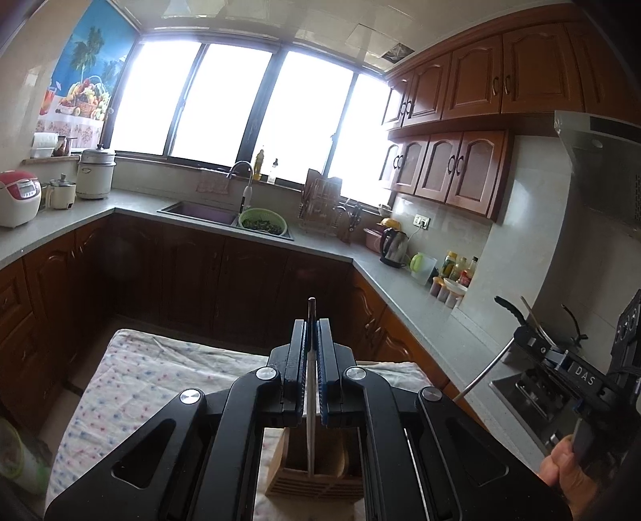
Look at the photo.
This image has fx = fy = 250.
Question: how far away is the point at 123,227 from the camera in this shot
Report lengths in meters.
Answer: 1.09

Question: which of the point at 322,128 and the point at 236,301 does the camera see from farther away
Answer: point at 322,128

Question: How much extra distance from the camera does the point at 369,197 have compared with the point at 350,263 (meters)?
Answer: 0.66

